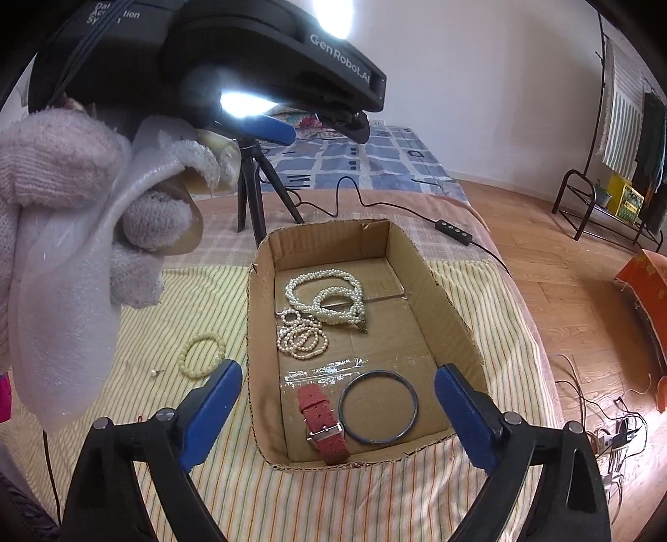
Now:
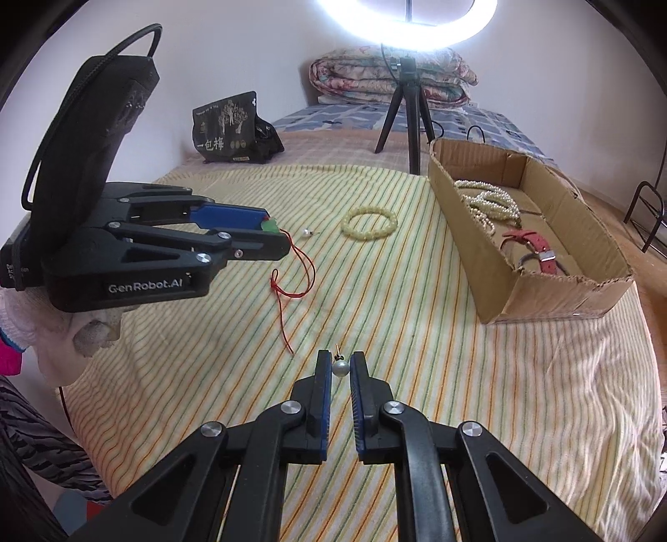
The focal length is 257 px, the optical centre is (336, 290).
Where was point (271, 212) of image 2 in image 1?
[132, 342]
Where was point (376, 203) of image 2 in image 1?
[213, 324]
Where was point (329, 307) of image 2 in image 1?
hidden
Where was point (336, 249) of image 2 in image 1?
[174, 392]
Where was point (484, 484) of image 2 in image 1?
on the gripper
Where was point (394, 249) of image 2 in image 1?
hidden
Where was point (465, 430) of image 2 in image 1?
on the gripper
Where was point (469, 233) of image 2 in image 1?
[260, 395]
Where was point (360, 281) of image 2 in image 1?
hidden
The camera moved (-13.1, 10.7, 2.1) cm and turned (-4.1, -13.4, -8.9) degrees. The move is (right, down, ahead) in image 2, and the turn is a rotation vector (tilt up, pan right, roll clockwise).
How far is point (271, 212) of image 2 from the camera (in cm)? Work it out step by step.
Same point in image 1: (132, 342)
Lens distortion: too large to triangulate
Estimated depth ≈ 30.4 cm
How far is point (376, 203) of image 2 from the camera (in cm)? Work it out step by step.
Same point in image 1: (213, 324)
Lens distortion: too large to triangulate
Estimated depth ≈ 29.5 cm
